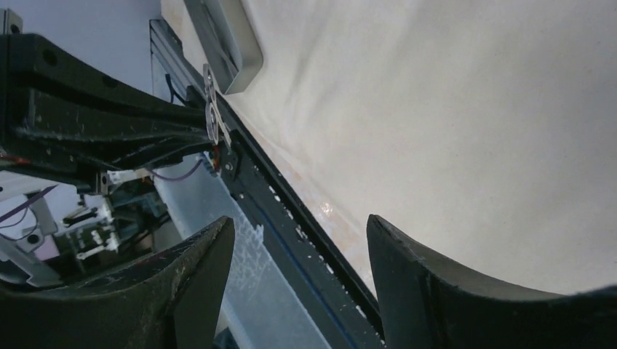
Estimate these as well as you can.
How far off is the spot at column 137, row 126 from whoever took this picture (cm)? 19.6cm
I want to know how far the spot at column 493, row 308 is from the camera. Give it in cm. 5.0cm
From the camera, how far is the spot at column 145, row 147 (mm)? 223mm
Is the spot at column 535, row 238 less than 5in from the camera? no
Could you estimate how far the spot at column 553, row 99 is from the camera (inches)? 7.0in
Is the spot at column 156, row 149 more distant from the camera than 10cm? yes
